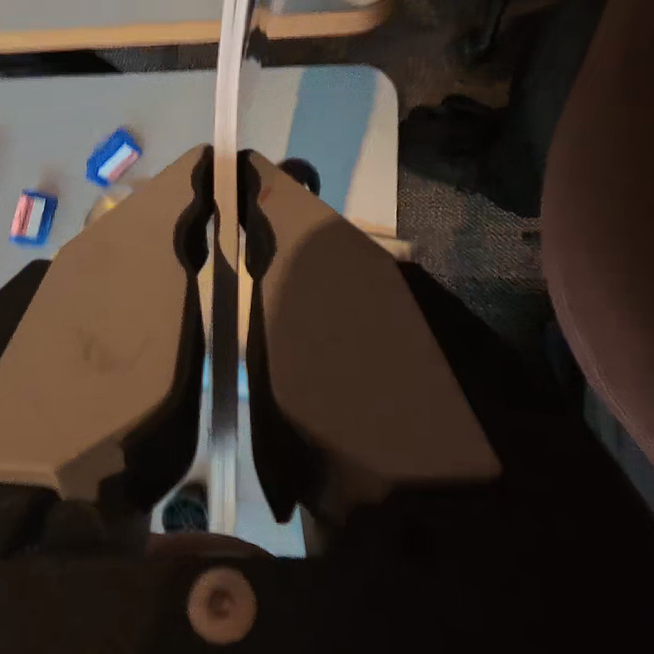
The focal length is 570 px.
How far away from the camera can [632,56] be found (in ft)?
0.682

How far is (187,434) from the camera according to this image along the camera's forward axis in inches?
2.99

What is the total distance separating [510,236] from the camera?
3.295ft

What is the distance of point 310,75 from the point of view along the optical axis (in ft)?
1.102

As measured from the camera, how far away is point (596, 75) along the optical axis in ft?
0.743

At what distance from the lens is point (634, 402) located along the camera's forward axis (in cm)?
22.5

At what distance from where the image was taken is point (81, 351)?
7.7 centimetres

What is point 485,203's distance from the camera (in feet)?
3.277
